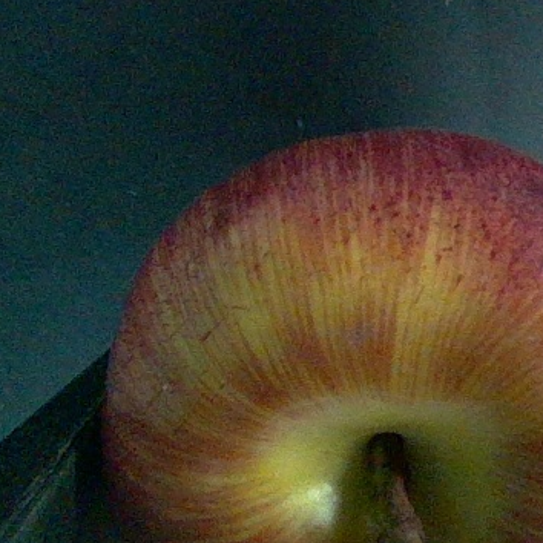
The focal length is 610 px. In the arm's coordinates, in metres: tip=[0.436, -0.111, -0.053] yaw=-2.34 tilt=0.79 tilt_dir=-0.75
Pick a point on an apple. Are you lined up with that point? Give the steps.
Apple: at (411, 361)
Spot straight below the gripper: (390, 349)
Error right in the image ≈ 0.000 m
Error up in the image ≈ -0.003 m
Image right, in the arm's axes = (cos(yaw), sin(yaw)) = (cos(-2.34), sin(-2.34)) = (-0.696, -0.718)
Image up, in the arm's axes = (-sin(yaw), cos(yaw)) = (0.718, -0.696)
Move = error right * image right + error up * image up = 0.000 * (-0.696, -0.718) + (-0.003) * (0.718, -0.696) = (-0.002, 0.002) m
Goal = tip + move = (0.436, -0.111) + (-0.002, 0.002) = (0.434, -0.109) m
Length of the move = sqrt((-0.002)^2 + 0.002^2) = 0.003 m
Lined up (within 0.02 m)? 0.003 < 0.02, so yes
